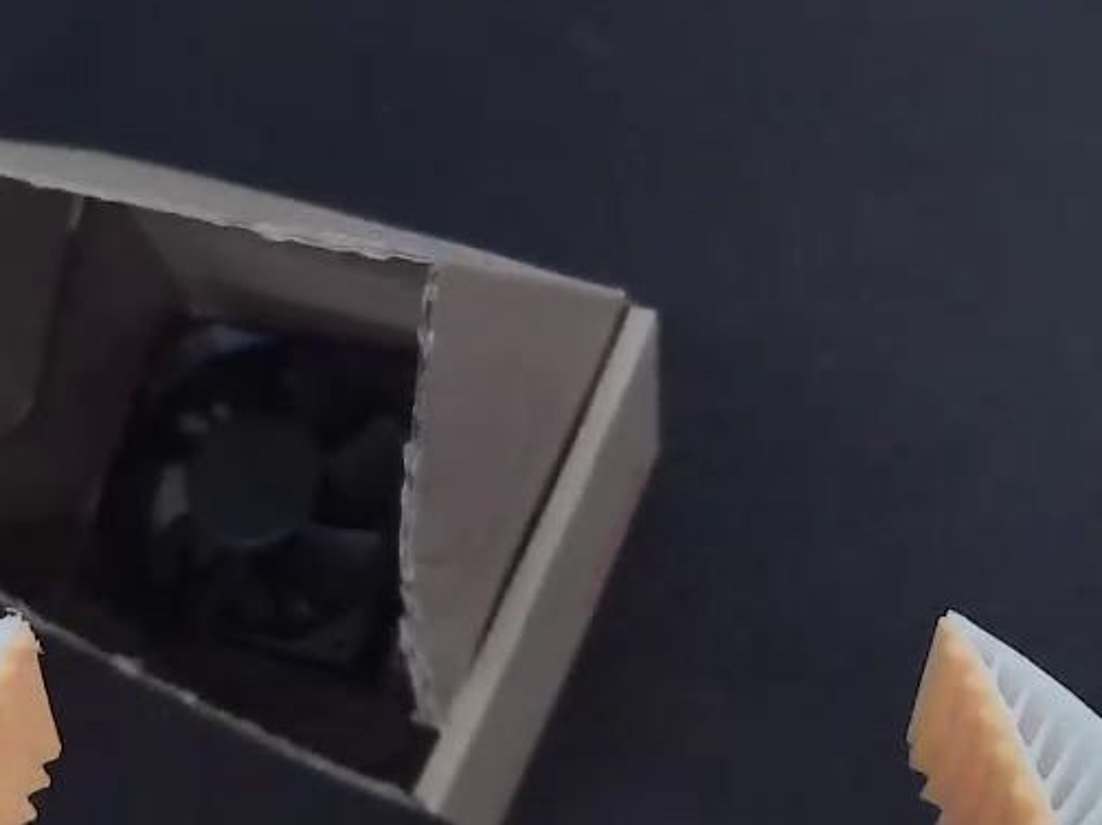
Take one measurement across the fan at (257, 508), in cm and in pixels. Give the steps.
Actual span ≈ 9.5 cm
Edges: (238, 640), (282, 338)
Span in the image = √((282 - 238)² + (640 - 338)²) = 305 px
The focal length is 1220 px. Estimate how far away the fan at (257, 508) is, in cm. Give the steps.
Distance from the camera = focal length × actual span / span in the image = 1220 × 9.5 / 305 = 38.0 cm
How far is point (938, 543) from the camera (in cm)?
34.0
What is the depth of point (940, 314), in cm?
36.7
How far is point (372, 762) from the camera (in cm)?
33.8
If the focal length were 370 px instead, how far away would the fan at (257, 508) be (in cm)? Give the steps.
Distance from the camera = focal length × actual span / span in the image = 370 × 9.5 / 305 = 11.5 cm
